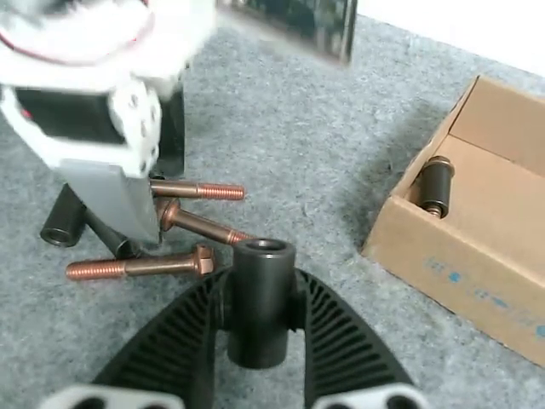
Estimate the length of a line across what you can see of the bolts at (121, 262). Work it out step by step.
Actual size: about 7.2 cm
Opposite edges: (68, 265), (214, 259)
Size in pixels = sqrt((214 - 68)^2 + (265 - 259)^2) = 146 px
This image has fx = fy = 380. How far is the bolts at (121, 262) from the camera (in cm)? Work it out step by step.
Distance from the camera = focal length * actual size / size in pixels = 380 * 7.2 / 146 = 18.7 cm
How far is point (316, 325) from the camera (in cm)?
10.1
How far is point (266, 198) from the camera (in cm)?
24.1
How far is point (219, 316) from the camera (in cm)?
11.2
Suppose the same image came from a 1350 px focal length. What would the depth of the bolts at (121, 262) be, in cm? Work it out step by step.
Distance from the camera = focal length * actual size / size in pixels = 1350 * 7.2 / 146 = 66.6 cm
